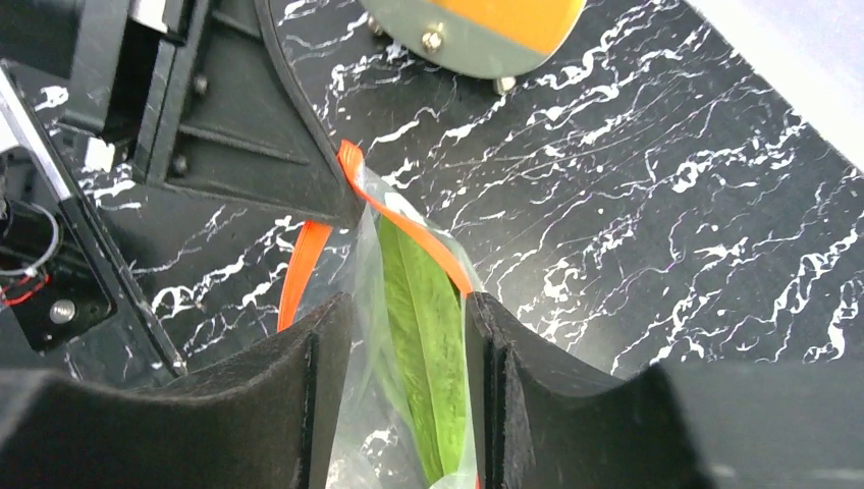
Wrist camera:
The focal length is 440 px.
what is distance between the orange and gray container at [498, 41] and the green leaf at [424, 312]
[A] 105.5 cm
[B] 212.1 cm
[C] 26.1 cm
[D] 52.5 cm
C
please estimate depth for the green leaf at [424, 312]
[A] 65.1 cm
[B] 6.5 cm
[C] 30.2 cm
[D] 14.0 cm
C
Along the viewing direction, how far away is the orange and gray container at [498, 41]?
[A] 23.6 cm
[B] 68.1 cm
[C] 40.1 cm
C
